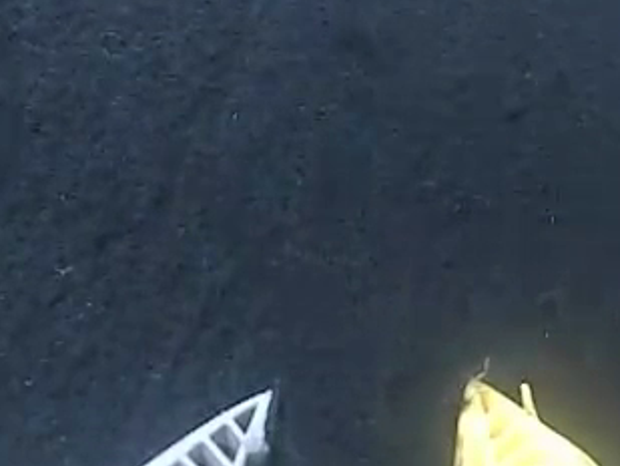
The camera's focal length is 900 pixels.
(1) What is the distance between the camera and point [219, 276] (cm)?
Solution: 19.9
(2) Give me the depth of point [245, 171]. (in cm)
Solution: 21.9
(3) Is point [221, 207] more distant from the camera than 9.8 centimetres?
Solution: yes
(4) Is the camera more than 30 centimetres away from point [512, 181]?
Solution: no
